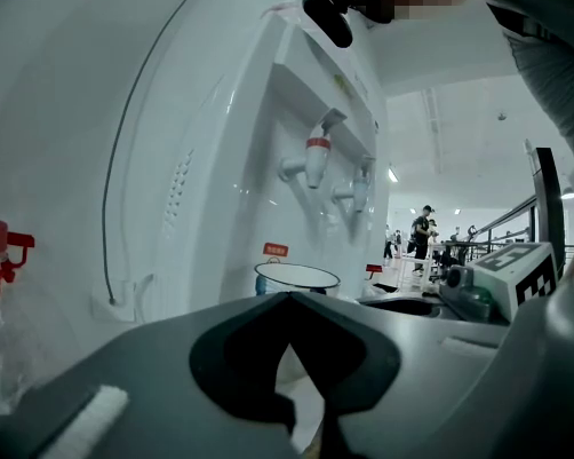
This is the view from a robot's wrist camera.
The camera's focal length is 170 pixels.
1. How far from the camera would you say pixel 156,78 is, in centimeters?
20.7
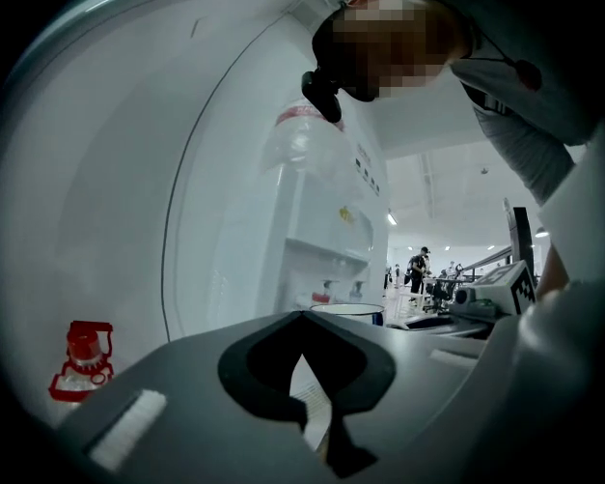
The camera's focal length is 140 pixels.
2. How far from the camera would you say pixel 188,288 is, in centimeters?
27.4
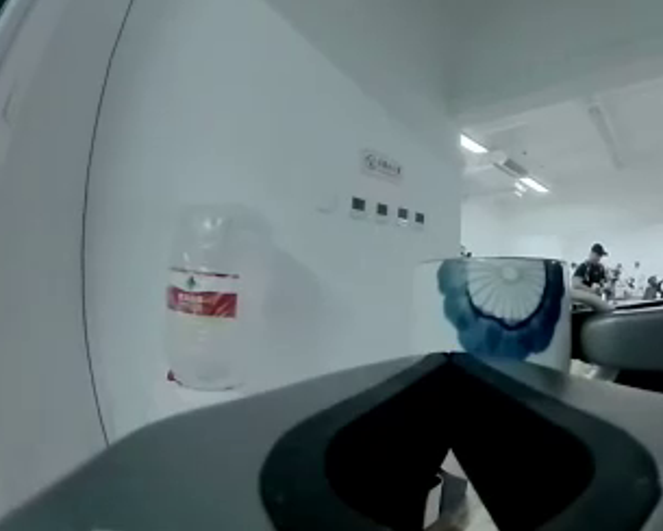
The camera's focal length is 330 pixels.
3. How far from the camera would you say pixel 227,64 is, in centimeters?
101.3
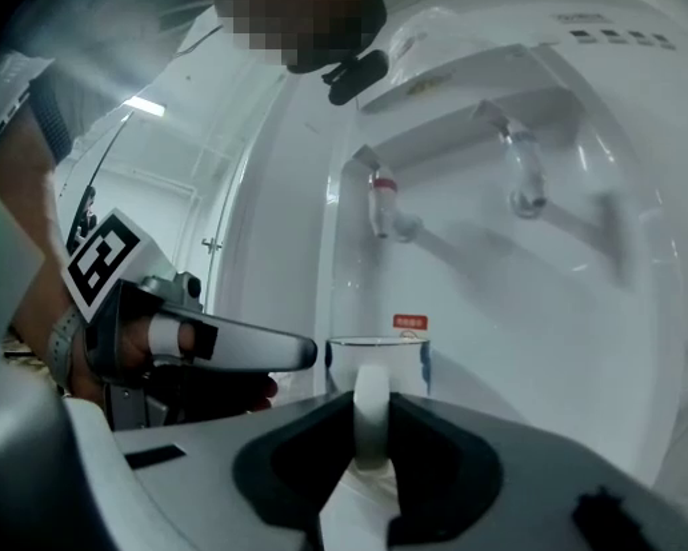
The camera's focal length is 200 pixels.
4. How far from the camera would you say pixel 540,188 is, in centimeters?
7.5
